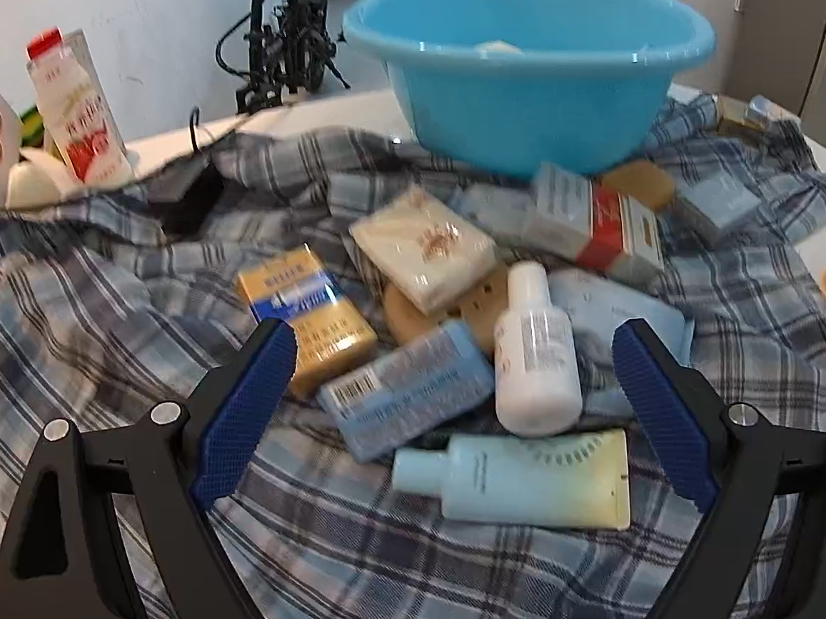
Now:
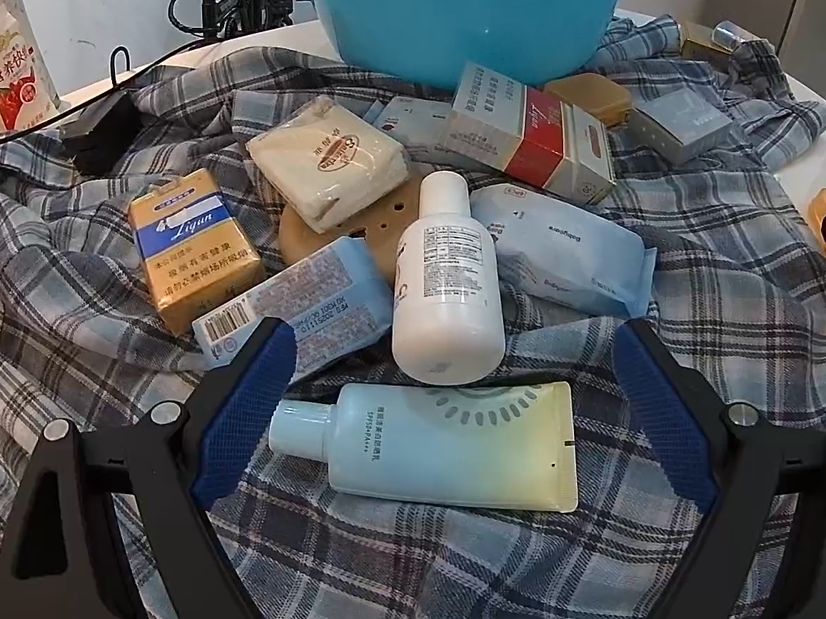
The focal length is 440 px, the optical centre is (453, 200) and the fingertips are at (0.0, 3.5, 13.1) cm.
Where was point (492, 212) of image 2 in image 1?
[565, 296]
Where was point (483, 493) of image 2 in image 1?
[560, 516]
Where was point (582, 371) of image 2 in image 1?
[634, 422]
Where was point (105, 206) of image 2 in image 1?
[205, 273]
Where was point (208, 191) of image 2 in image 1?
[316, 270]
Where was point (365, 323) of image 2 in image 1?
[472, 389]
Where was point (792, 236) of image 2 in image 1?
[807, 305]
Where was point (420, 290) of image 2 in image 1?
[520, 367]
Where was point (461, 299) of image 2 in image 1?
[550, 372]
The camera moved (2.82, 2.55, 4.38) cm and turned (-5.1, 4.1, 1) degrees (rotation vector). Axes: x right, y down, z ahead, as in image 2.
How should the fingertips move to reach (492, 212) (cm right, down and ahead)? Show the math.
Match in image 1: (565, 296)
Lens distortion: too large to triangulate
Estimated depth ≈ 19.7 cm
Right of the camera = (x − centre x) × depth ÷ focal length = (492 − 453) × 19.7 ÷ 440 = 1.7 cm
Down from the camera = (y − centre y) × depth ÷ focal length = (212 − 200) × 19.7 ÷ 440 = 0.5 cm
From the fingertips = (right, down, depth) − fingertips = (1.7, 0.5, 19.7) − (0.0, 3.5, 13.1) = (1.7, -3.0, 6.6) cm
Would closing now pinch that exact spot? no
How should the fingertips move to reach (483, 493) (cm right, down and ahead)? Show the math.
Match in image 1: (560, 516)
Lens distortion: too large to triangulate
Estimated depth ≈ 12.4 cm
Right of the camera ≈ 1.0 cm
Down from the camera ≈ 9.9 cm
From the fingertips = (right, down, depth) − fingertips = (1.0, 9.9, 12.4) − (0.0, 3.5, 13.1) = (1.0, 6.4, -0.7) cm
Would closing now pinch that exact spot? no
